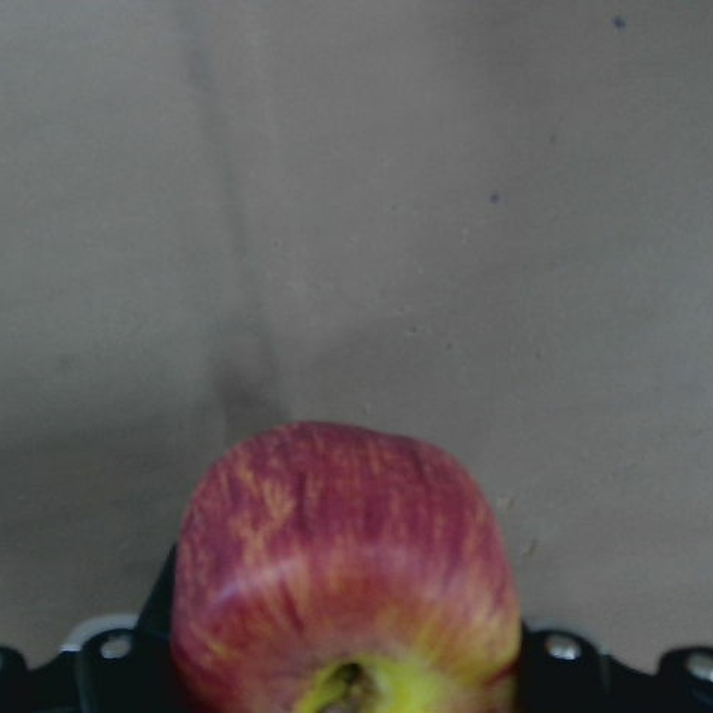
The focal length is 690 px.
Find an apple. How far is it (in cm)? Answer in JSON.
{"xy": [343, 583], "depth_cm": 10.7}
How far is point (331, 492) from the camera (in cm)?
11.4
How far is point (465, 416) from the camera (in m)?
0.18
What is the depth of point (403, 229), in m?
0.17
